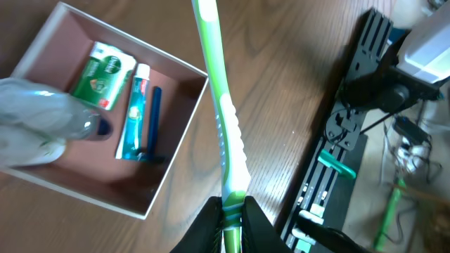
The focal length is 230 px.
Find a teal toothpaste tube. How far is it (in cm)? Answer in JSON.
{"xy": [129, 148], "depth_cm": 33.2}
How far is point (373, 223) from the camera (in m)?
1.291
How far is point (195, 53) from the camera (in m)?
0.382
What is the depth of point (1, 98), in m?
0.173
